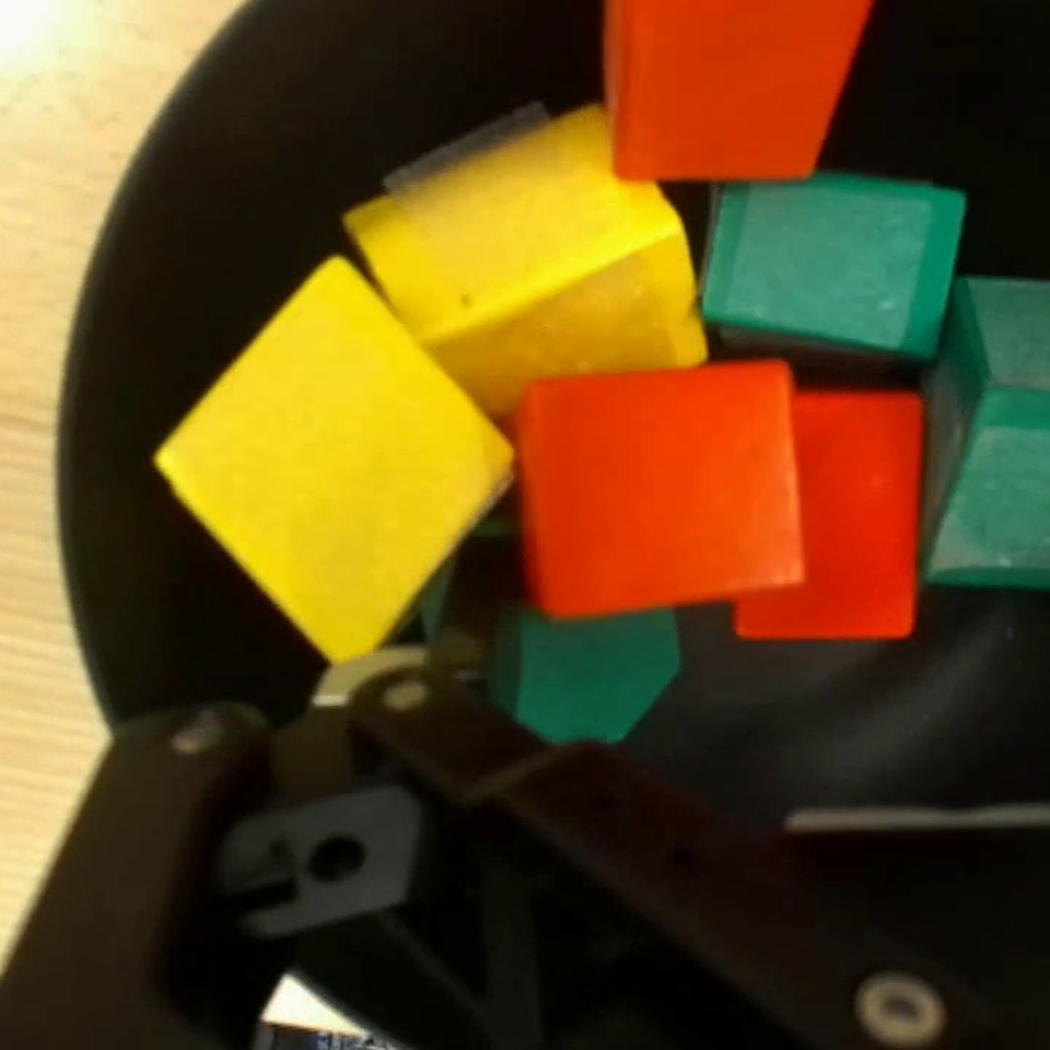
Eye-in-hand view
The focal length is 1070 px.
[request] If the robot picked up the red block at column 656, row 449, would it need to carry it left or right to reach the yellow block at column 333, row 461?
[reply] left
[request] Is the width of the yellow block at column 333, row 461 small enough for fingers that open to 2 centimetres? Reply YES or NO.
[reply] NO
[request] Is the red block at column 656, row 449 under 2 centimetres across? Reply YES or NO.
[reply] NO
